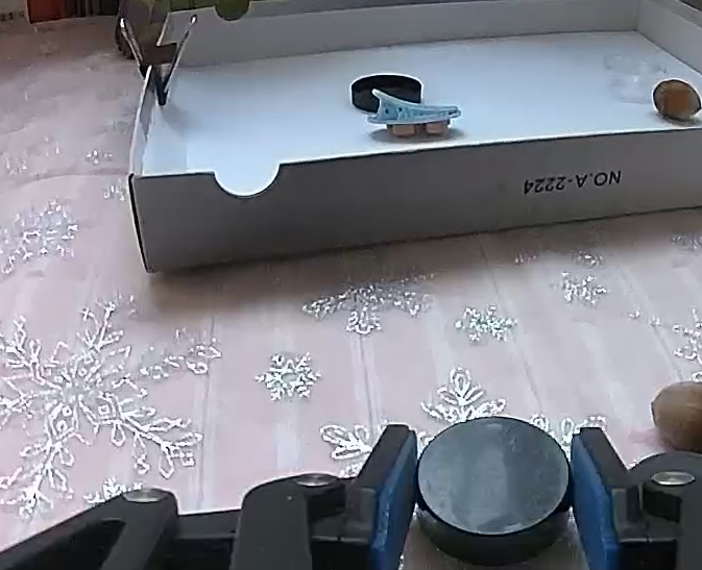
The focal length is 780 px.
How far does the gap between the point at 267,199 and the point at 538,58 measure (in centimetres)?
24.3

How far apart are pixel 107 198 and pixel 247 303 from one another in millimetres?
97

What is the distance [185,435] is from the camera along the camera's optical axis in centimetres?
19.9

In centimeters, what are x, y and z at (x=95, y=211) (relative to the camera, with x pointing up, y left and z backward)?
(2.8, 10.2, -29.6)

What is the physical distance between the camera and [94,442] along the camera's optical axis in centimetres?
19.7

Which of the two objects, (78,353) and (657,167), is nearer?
(78,353)

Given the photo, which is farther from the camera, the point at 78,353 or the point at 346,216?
the point at 346,216

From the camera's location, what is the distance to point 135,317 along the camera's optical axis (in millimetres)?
241

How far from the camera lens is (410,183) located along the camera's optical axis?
9.87 inches

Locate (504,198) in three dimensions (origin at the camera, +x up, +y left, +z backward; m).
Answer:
(0.030, -0.052, -0.260)

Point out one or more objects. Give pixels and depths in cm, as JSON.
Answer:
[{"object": "nut", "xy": [698, 417], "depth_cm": 17.5}, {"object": "black round disc", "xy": [494, 488], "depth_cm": 14.3}, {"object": "white box tray", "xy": [505, 196], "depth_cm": 25.9}]

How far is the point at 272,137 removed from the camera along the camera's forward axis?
34.0 centimetres

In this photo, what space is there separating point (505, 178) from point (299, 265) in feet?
0.244

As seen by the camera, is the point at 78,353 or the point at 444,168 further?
the point at 444,168

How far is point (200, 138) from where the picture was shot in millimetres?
343

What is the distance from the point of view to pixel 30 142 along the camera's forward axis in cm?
35.6

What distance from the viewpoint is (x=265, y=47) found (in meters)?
0.439
